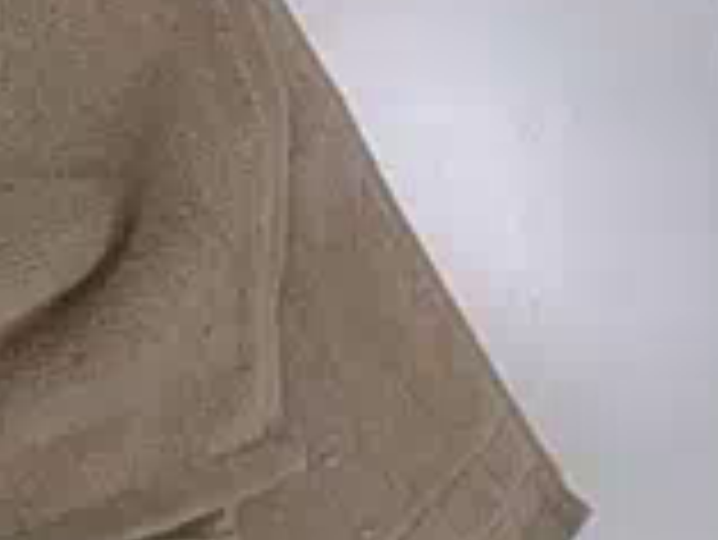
**Please tell me the depth of the point at x=706, y=395 as seen from the camera. Measure in centimetres.**
52.6cm

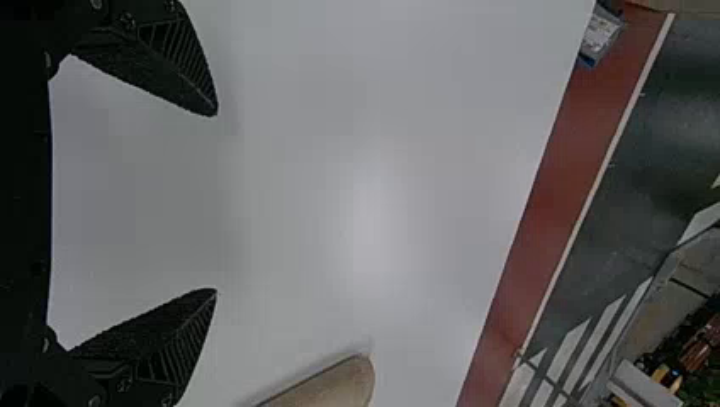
**Please tell me the depth of the point at x=561, y=282 as seen from the camera. Measure in centimetres.**
309.5cm

